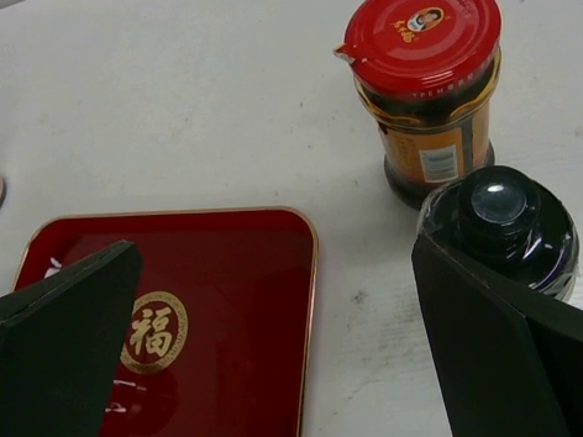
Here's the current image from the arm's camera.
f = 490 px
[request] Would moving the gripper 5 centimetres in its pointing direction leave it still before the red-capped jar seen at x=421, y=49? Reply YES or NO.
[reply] YES
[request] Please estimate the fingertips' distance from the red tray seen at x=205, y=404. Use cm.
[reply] 19.2
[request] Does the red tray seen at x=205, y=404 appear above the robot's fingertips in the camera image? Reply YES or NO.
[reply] NO
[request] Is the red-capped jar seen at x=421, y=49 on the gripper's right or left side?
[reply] right
